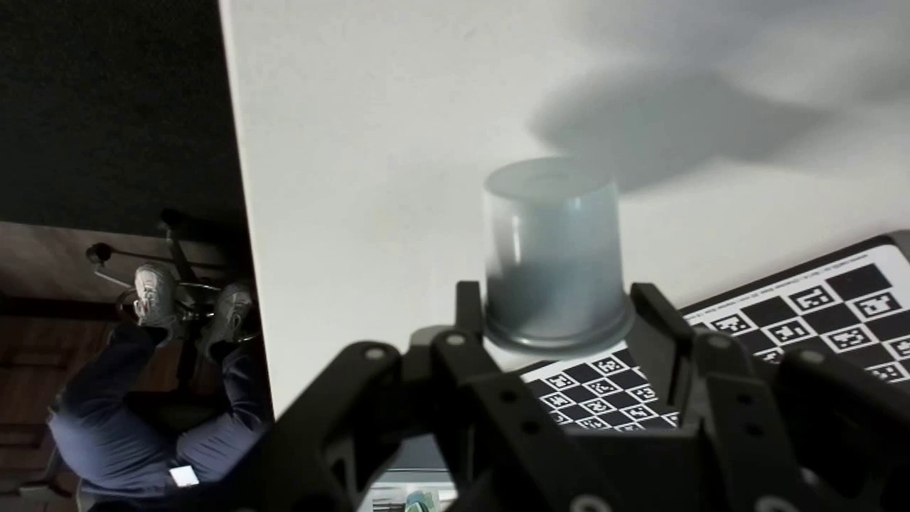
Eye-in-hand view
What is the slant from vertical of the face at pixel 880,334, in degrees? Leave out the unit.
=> 71
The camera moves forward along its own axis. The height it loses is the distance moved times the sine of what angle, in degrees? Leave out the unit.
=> 29
